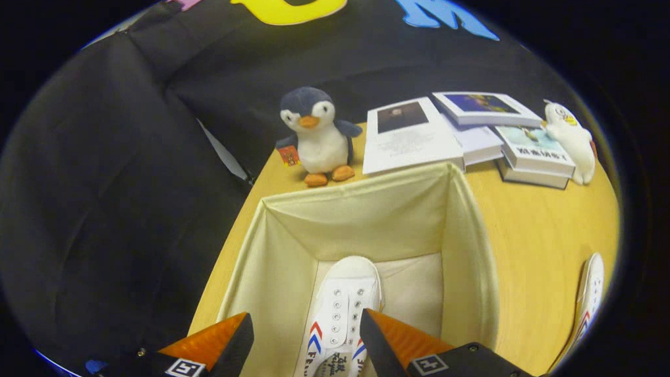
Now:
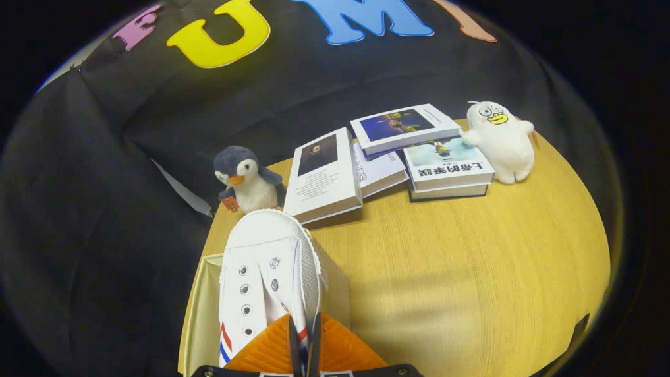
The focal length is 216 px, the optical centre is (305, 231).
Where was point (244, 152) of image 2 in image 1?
[321, 94]
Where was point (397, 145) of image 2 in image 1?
[490, 121]
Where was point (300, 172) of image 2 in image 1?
[381, 130]
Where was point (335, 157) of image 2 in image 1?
[425, 120]
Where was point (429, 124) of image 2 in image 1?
[515, 111]
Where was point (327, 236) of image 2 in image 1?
hidden
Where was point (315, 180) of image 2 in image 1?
[405, 138]
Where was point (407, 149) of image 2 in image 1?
[499, 128]
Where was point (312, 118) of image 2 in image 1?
[382, 89]
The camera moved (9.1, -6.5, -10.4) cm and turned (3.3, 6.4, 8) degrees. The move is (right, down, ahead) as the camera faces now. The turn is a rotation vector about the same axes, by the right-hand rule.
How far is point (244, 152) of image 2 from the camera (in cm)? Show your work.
Match in image 1: (321, 94)
Lens distortion: too large to triangulate
Depth ≈ 43.2 cm
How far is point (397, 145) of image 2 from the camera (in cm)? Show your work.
Match in image 1: (490, 121)
Lens distortion: too large to triangulate
Depth ≈ 39.3 cm
